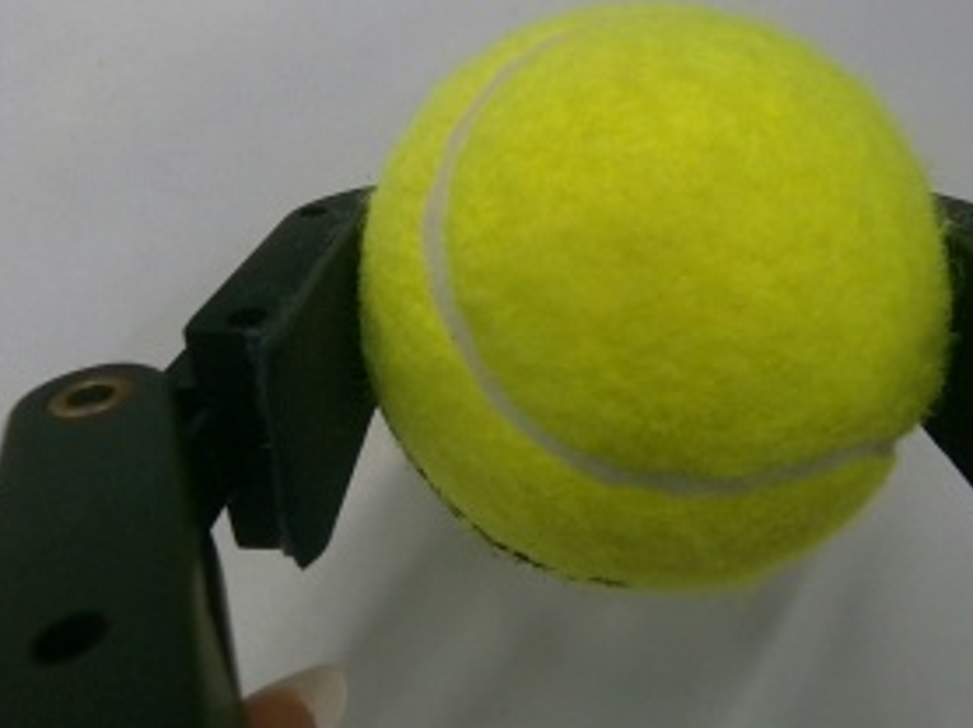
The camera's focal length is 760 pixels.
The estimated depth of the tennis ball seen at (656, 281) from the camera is 7.7 centimetres.
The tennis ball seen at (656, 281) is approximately 6.8 centimetres in width.
